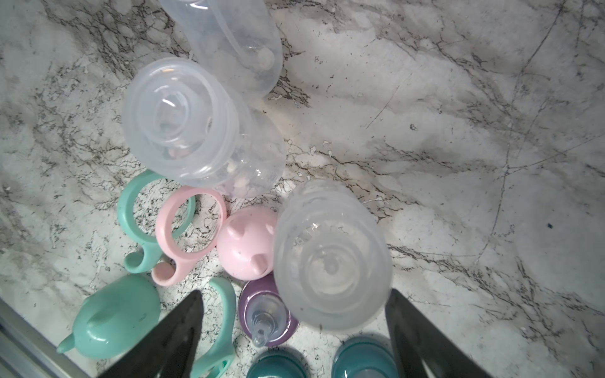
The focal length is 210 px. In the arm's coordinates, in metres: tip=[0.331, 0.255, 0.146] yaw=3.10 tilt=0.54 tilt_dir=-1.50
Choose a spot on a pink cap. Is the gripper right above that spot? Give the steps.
Pink cap: at (244, 239)
Spot straight below the gripper: (296, 304)
Error right in the image ≈ -0.050 m
Error up in the image ≈ 0.011 m
Image right, in the arm's axes = (cos(yaw), sin(yaw)) = (cos(3.10), sin(3.10)) = (-0.999, 0.042)
Image up, in the arm's axes = (-sin(yaw), cos(yaw)) = (-0.042, -0.999)
Move = error right × image right + error up × image up = -0.050 × (-0.999, 0.042) + 0.011 × (-0.042, -0.999) = (0.049, -0.013) m
New position = tip + move = (0.331, 0.255) + (0.049, -0.013) = (0.380, 0.242) m
Length of the move = √(0.049² + (-0.013)²) = 0.051 m
Lined up (within 0.02 m)? 0.051 ≥ 0.02, so no
